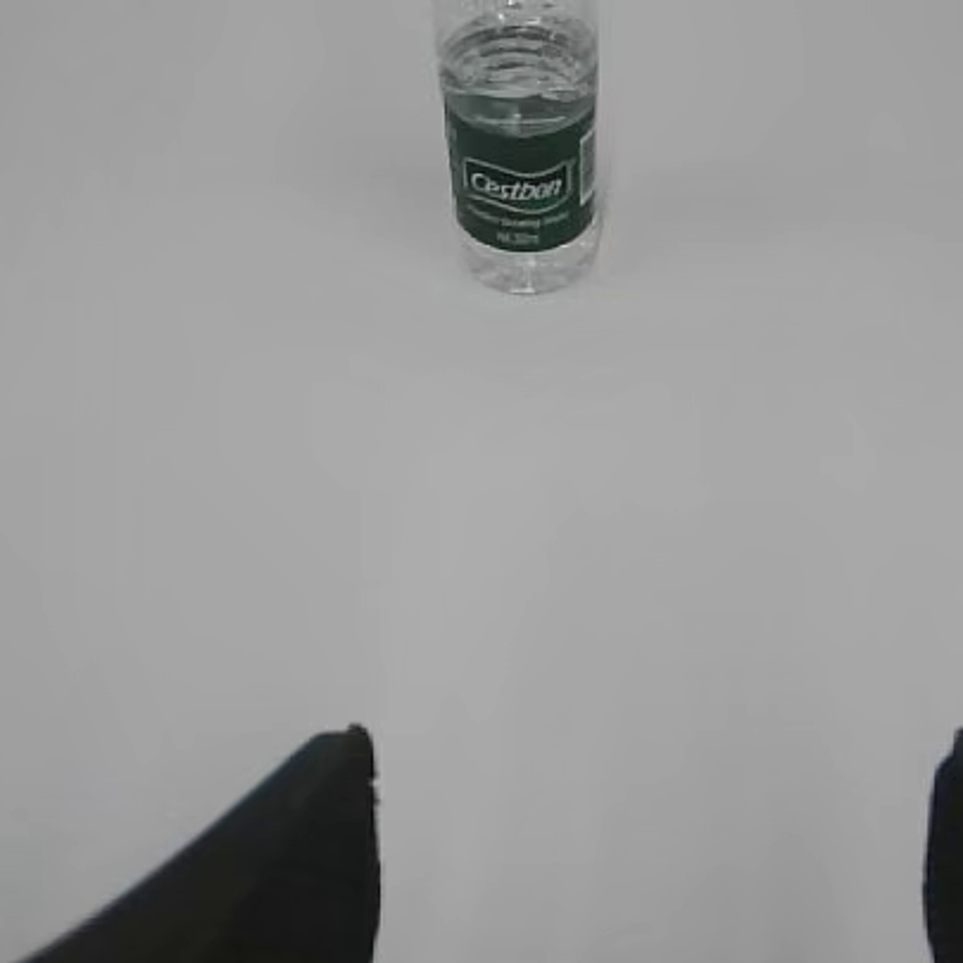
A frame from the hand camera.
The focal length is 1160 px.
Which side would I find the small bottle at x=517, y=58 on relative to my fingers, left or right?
left

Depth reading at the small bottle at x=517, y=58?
roughly 41cm

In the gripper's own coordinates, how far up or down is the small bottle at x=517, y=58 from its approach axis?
5cm up

